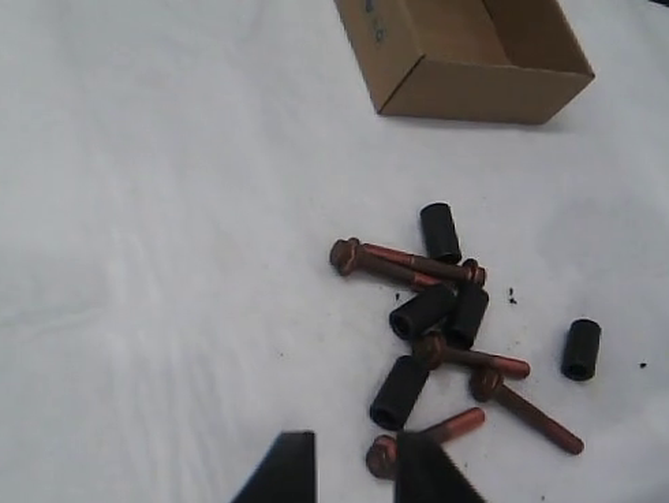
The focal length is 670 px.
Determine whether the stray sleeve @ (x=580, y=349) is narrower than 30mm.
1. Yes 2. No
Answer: 1. Yes
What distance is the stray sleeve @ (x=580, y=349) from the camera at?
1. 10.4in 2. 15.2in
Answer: 2. 15.2in
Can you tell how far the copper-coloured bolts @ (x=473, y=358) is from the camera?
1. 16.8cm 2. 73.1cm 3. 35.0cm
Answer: 3. 35.0cm
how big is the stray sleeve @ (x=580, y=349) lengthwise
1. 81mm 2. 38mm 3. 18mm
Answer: 2. 38mm
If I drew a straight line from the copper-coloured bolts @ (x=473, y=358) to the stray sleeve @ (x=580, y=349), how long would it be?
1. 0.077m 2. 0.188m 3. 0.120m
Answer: 1. 0.077m
